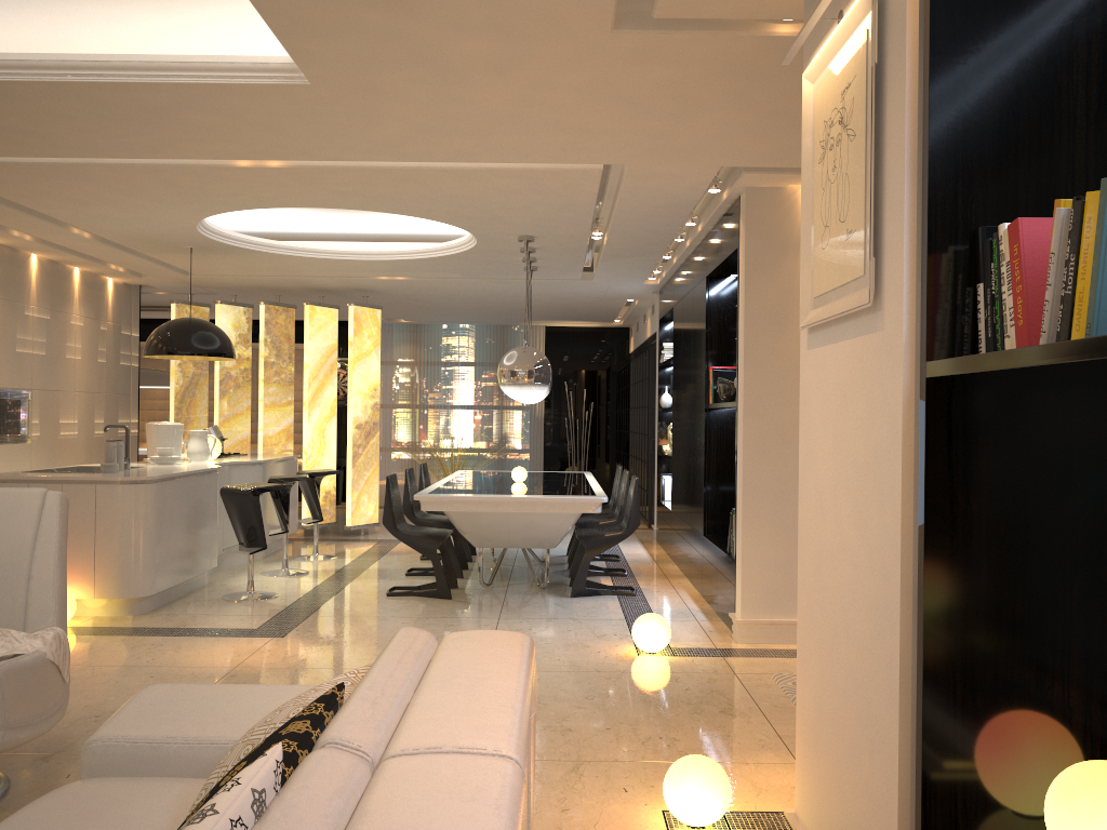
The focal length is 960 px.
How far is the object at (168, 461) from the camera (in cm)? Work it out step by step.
Endpoints: (147, 462), (184, 460)
Actual span ≈ 28.2 cm
Apparent span = √((184 - 147)² + (462 - 460)²) = 37 px
Depth = focal length · actual span / apparent span = 960 · 28.2 / 37 = 731.7 cm
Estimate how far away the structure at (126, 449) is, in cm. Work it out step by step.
Endpoints: (106, 424), (128, 469)
Actual span ≈ 34.1 cm
Apparent span = √((128 - 106)² + (469 - 424)²) = 50 px
Depth = focal length · actual span / apparent span = 960 · 34.1 / 50 = 654.7 cm
